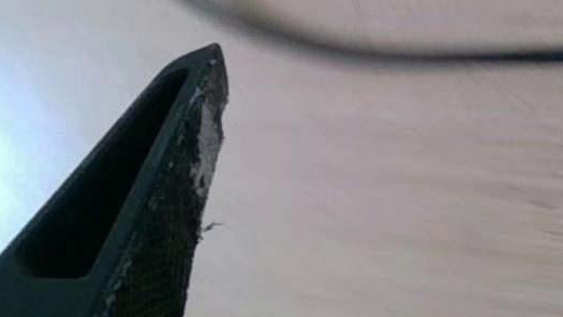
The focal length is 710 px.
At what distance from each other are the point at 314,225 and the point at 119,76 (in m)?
0.10

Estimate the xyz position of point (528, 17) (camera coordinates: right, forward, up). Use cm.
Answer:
(8.6, 23.5, 4.9)

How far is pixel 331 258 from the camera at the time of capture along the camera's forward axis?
0.27 m

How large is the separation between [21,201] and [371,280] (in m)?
0.15

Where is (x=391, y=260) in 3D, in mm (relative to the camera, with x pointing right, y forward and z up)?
(41, 264, -38)

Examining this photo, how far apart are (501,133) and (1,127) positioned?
20.7 centimetres

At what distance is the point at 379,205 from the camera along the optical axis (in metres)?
0.26

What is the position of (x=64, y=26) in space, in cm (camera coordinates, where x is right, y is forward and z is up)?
(-8.6, 30.4, 5.4)

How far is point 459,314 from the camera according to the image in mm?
256

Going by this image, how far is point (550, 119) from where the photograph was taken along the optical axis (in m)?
0.24

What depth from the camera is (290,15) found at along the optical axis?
0.879ft

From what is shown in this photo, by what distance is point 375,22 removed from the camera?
256 millimetres

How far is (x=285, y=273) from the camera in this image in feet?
0.92

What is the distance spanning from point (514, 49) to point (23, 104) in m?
0.20

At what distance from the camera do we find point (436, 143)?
0.829 feet

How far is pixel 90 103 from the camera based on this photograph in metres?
0.30

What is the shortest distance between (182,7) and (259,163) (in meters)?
0.07

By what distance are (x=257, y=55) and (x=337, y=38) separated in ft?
0.11
